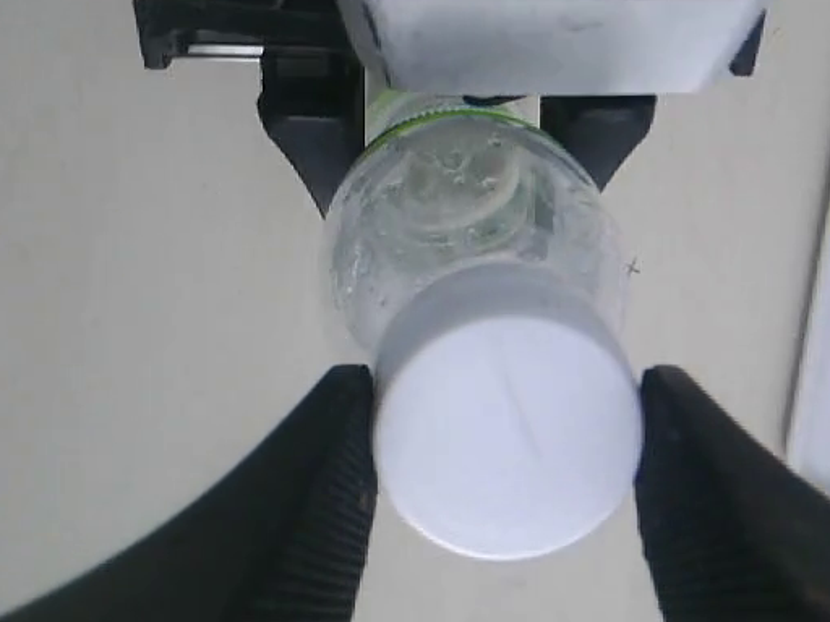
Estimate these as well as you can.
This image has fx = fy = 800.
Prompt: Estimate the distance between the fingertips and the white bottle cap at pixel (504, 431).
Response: Around 2.2 cm, I'd say.

